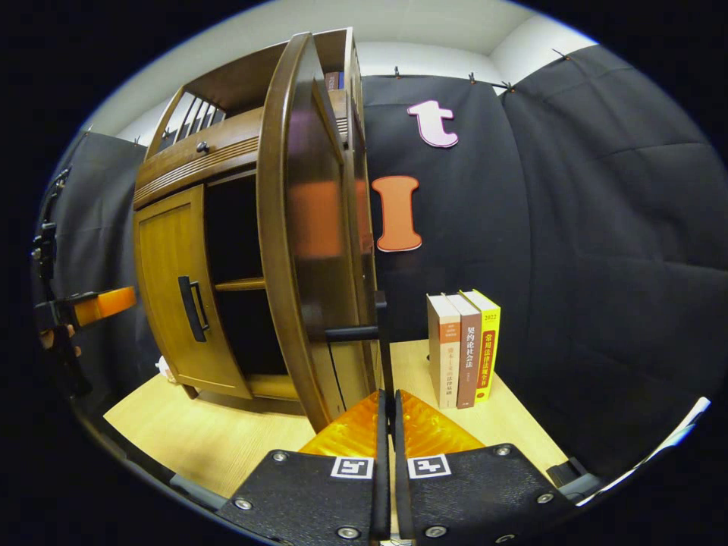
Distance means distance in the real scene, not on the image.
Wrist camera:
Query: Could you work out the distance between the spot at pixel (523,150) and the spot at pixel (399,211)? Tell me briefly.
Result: About 71.8 centimetres.
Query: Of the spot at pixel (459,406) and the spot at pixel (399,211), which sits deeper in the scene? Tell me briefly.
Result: Probably the spot at pixel (399,211).
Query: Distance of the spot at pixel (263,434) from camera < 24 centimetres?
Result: No.
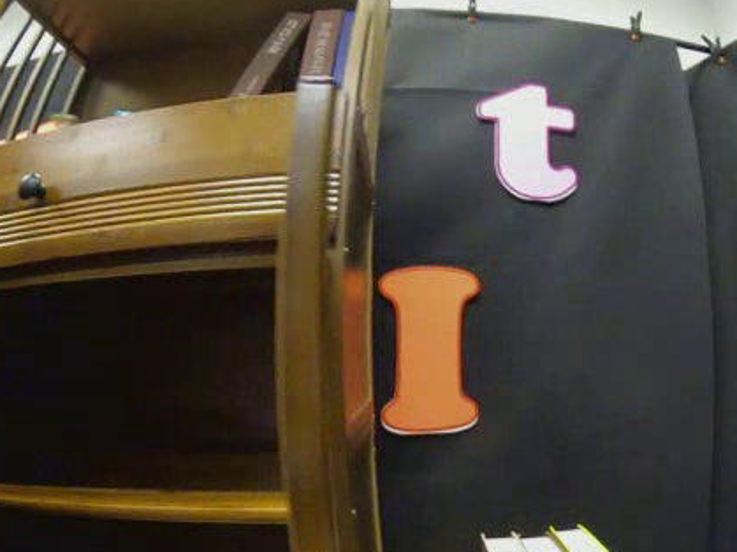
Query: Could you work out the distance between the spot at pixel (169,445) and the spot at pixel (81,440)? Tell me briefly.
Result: About 16.0 centimetres.
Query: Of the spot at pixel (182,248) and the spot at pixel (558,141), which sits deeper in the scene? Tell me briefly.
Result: Probably the spot at pixel (558,141).
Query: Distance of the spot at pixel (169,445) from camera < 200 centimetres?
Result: Yes.
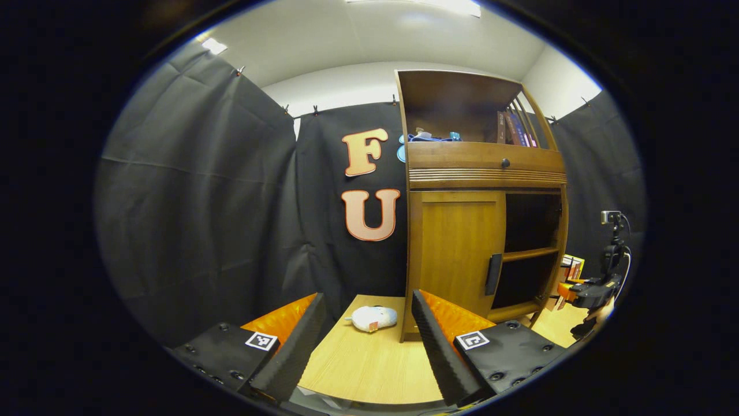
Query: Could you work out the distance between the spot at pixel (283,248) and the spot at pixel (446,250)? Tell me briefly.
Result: About 90.0 centimetres.
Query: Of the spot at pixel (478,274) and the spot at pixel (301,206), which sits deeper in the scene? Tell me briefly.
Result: Probably the spot at pixel (301,206).
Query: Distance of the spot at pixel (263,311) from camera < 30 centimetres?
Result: No.
